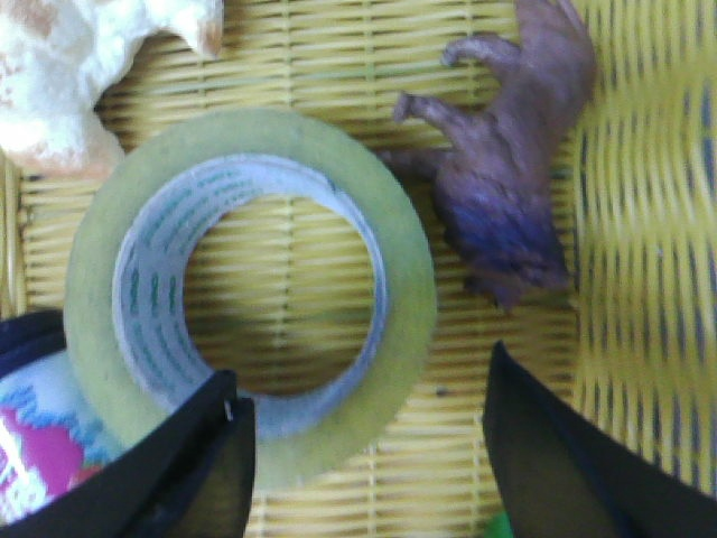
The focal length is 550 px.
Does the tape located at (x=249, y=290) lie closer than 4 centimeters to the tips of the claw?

no

